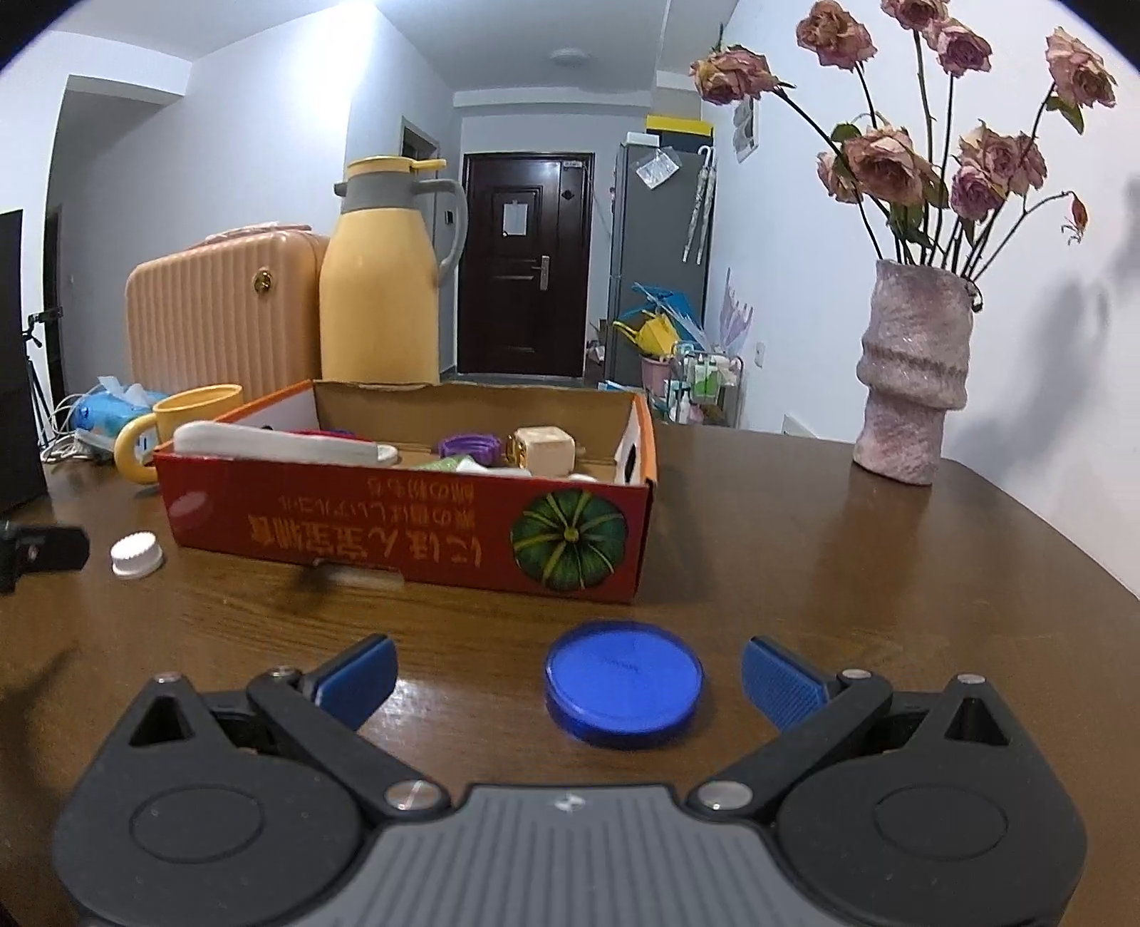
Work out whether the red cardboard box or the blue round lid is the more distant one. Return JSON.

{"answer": "red cardboard box"}

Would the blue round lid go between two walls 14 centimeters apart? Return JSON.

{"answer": true}

